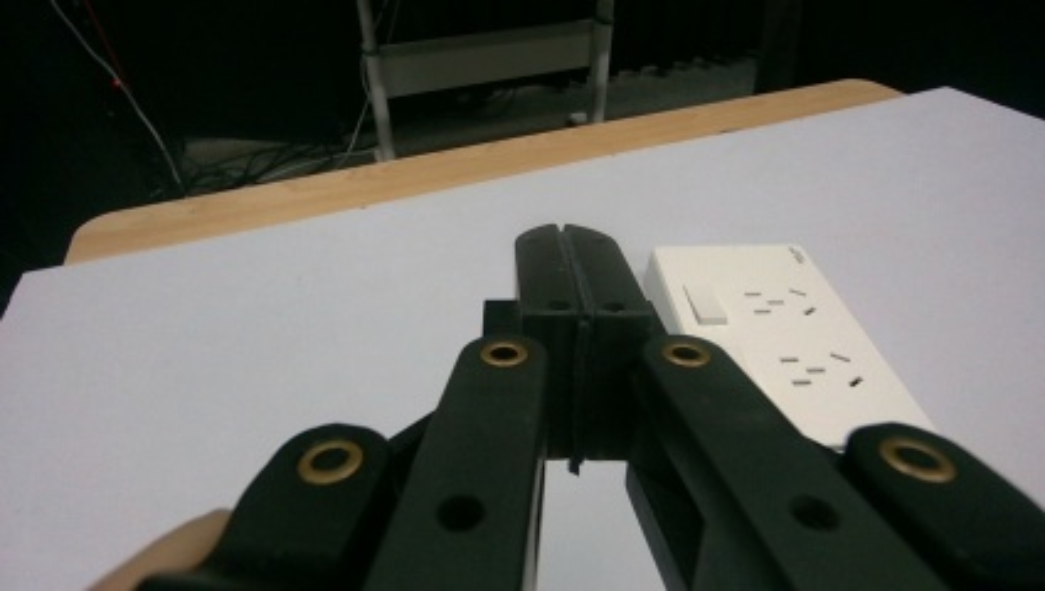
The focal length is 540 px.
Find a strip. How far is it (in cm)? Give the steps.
Pixel: (789, 338)
Opposite edges: (678, 246), (910, 422)
Apparent size = √((910 − 678)² + (422 − 246)²) = 291 px
Physical size ≈ 13.7 cm
Depth = focal length × physical size ÷ apparent size = 540 × 13.7 ÷ 291 = 25.4 cm
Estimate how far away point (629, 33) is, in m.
2.275
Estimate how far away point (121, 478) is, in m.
0.223
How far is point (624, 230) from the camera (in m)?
0.364
